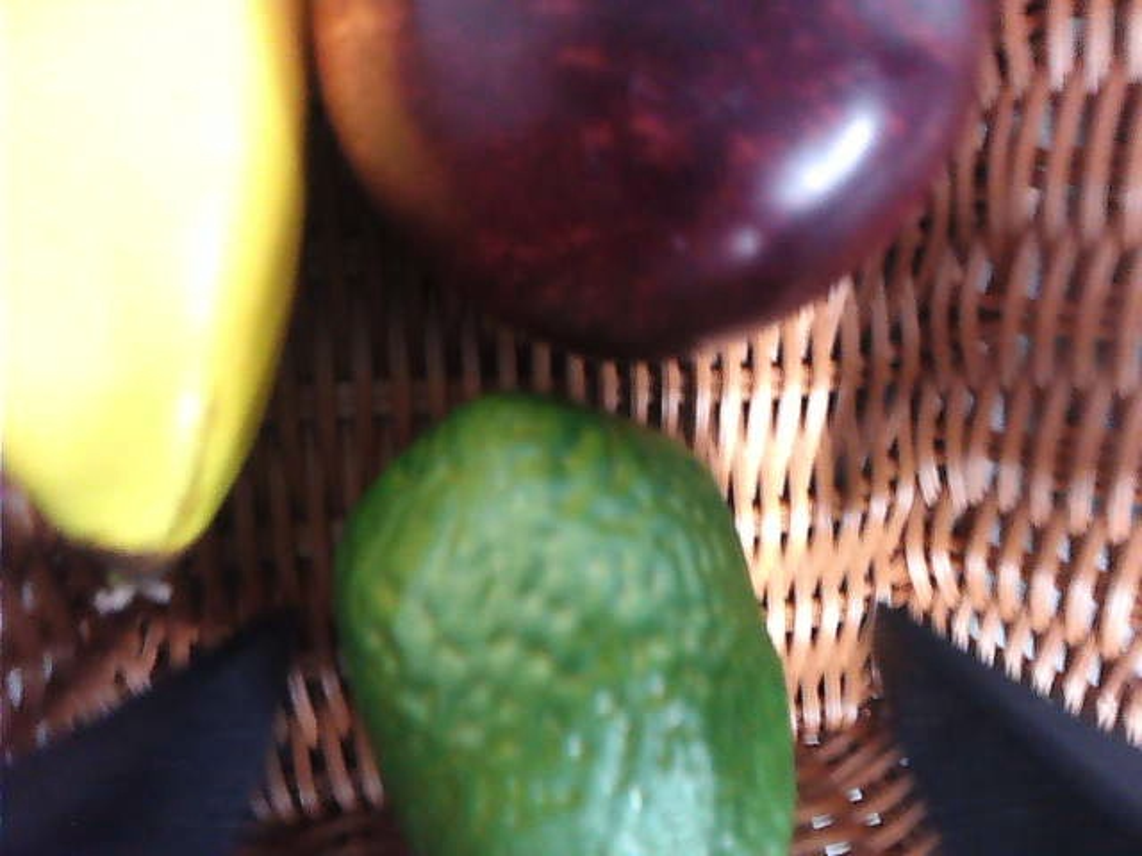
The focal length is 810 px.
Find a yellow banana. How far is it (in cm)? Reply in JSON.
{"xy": [143, 268], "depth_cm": 8.5}
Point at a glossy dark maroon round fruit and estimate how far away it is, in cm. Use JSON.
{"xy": [662, 161], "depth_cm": 7.5}
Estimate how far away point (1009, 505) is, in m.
0.136
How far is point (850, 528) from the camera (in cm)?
15.5
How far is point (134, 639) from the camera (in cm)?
13.5
